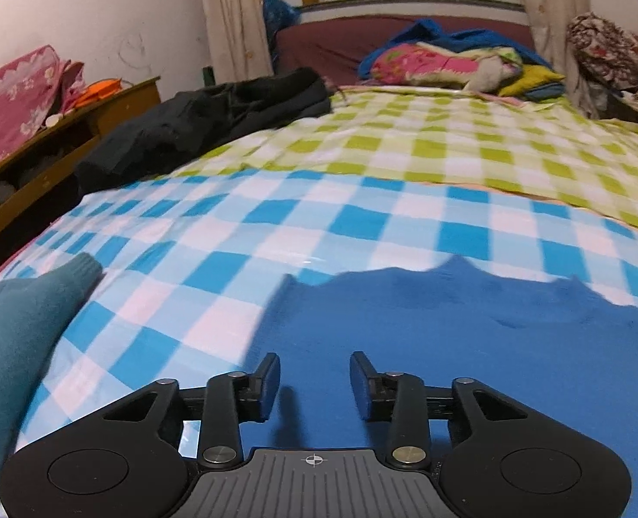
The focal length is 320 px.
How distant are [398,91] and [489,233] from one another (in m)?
0.778

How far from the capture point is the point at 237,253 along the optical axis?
1.068 ft

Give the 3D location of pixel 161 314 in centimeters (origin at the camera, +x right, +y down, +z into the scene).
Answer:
(-14.5, 4.9, 26.9)

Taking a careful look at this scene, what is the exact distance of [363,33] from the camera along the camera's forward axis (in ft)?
5.085

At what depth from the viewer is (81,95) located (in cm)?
101.7

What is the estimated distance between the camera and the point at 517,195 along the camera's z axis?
0.354m

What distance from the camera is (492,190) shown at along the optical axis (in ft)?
1.208

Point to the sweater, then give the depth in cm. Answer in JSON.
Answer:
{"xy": [466, 330], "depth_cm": 21.0}

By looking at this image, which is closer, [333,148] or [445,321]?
[445,321]

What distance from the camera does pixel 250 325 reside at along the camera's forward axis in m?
0.246

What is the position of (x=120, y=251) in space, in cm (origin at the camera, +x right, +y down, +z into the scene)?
(-27.1, -1.4, 38.4)

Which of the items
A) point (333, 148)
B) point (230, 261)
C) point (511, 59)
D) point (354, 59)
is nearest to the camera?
point (230, 261)

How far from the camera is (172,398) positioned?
74 millimetres

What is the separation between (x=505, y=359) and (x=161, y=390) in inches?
8.08

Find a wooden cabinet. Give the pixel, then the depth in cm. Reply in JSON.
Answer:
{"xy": [55, 135], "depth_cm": 81.8}

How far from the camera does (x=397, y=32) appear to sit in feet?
4.766

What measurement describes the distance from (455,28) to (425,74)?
50.2cm

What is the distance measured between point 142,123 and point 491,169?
677 millimetres

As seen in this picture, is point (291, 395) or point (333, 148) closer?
point (291, 395)
